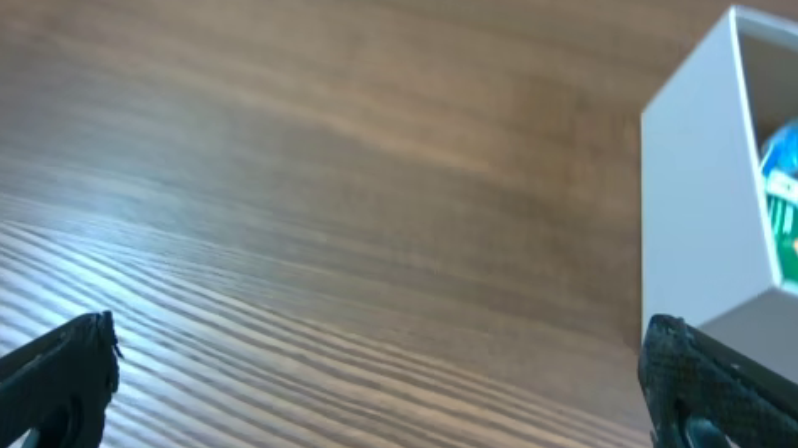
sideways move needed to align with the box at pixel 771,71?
24.6 centimeters to the right.
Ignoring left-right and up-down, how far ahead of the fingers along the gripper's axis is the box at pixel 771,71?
25.8 centimeters.
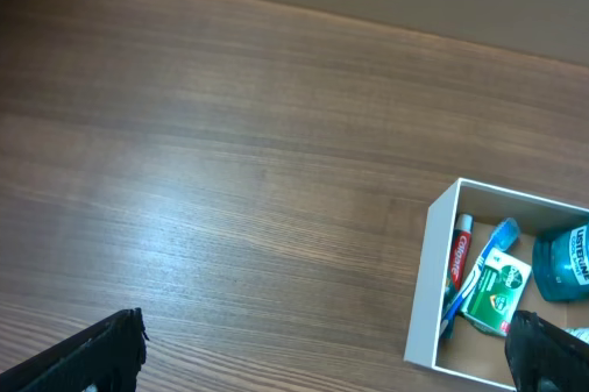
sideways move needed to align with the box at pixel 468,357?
15.7 centimeters to the right.
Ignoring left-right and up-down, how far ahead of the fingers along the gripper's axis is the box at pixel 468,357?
22.9 centimeters.
